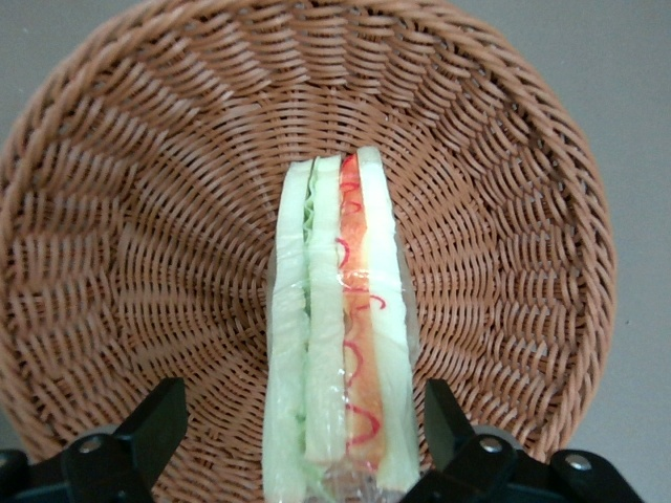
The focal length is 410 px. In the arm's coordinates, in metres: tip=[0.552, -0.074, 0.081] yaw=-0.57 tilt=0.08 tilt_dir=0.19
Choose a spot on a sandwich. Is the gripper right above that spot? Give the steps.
Sandwich: at (338, 335)
Where the gripper would land: (308, 387)
Error right in the image ≈ 0.011 m
Error up in the image ≈ 0.027 m
Image right, in the arm's axes = (cos(yaw), sin(yaw)) = (cos(-0.57), sin(-0.57)) = (0.842, -0.540)
Image up, in the arm's axes = (-sin(yaw), cos(yaw)) = (0.540, 0.842)
Move = error right · image right + error up · image up = 0.011 · (0.842, -0.540) + 0.027 · (0.540, 0.842) = (0.024, 0.017) m
Goal = tip + move = (0.552, -0.074) + (0.024, 0.017) = (0.576, -0.057) m
Distance to move = √(0.024² + 0.017²) = 0.029 m
Lined up (within 0.02 m)? 0.029 ≥ 0.02, so no
